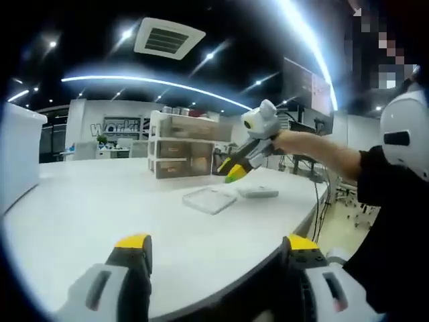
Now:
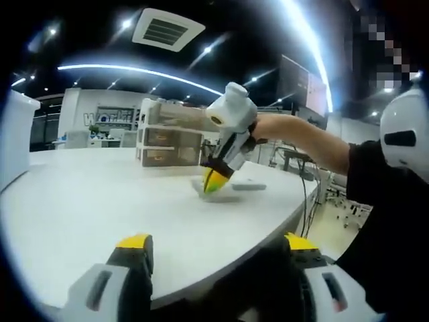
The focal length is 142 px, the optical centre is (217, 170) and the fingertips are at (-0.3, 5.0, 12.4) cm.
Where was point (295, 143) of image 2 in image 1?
[309, 153]
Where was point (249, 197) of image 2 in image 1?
[262, 204]
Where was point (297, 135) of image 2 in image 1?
[311, 147]
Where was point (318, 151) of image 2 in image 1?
[330, 160]
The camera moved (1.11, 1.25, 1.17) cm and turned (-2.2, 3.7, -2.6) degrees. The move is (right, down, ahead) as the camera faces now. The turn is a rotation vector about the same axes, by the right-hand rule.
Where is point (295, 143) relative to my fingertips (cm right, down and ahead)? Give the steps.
In image 1: (309, 153)
Lens distortion: too large to triangulate
Depth ≈ 25.6 cm
Right of the camera ≈ 16.2 cm
Down from the camera ≈ -5.4 cm
Offset = (right, down, depth) − fingertips = (16.2, -5.4, 25.6) − (-0.3, 5.0, 12.4) = (16.5, -10.4, 13.2) cm
Between the fingers? no
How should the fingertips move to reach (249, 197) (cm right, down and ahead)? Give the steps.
In image 1: (262, 204)
Lens distortion: small
Corrected for the turn = (262, 204) rotated by (2.2, -3.7, 2.6) degrees = (250, 199)
Parallax in y = 199 − 197 = 2 px, too small to triangulate
Depth ≈ 32.3 cm
Right of the camera ≈ 7.6 cm
Down from the camera ≈ 6.4 cm
Offset = (right, down, depth) − fingertips = (7.6, 6.4, 32.3) − (-0.3, 5.0, 12.4) = (7.9, 1.4, 19.9) cm
Between the fingers? no
